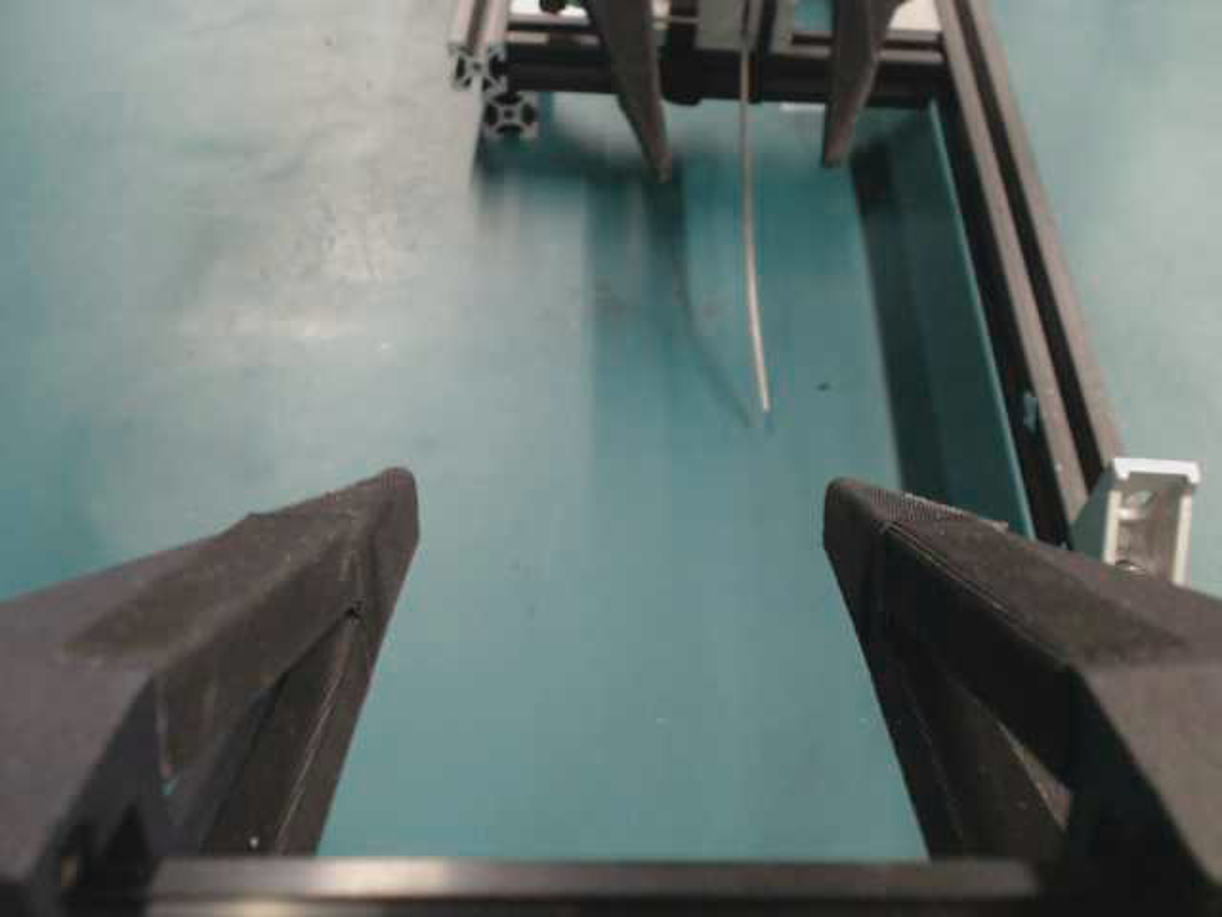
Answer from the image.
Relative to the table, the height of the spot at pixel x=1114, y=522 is 5 centimetres.
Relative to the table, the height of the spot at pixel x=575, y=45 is 4 centimetres.
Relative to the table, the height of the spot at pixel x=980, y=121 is 3 centimetres.
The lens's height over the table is 27 centimetres.
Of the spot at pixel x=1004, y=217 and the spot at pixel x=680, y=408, the spot at pixel x=680, y=408 is lower.
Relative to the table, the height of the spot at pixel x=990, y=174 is 3 centimetres.
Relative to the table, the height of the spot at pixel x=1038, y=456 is 3 centimetres.
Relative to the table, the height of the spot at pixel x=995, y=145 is 3 centimetres.
